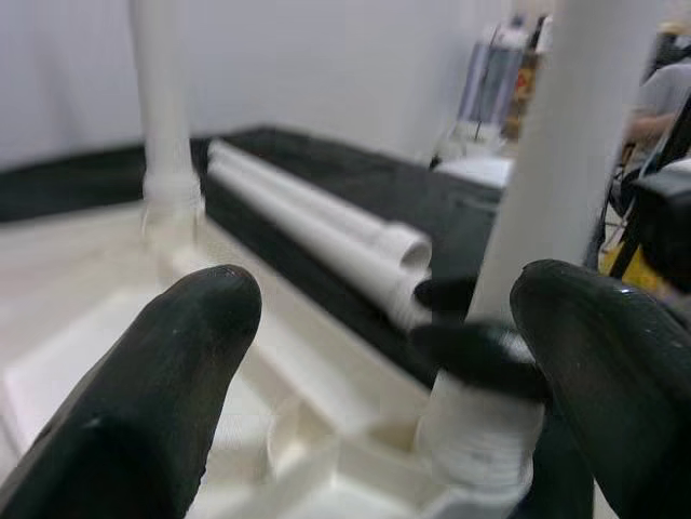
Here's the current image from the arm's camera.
Give the depth of the point at 542,220 relative to the camera. 16.2cm.
Let me know the depth of the point at 580,348. 7.7cm.
What's the z-distance of the point at 173,134 from the camera? 37.4cm.
Tell me how far it is between the point at 613,66 and the point at 173,134. 33.8cm.
Identify the one closer to the camera: the point at 613,66 or the point at 536,176. The point at 613,66.
For this image, determine the depth of the point at 354,294. 37.0cm.
Give me the depth of the point at 261,363. 27.8cm.
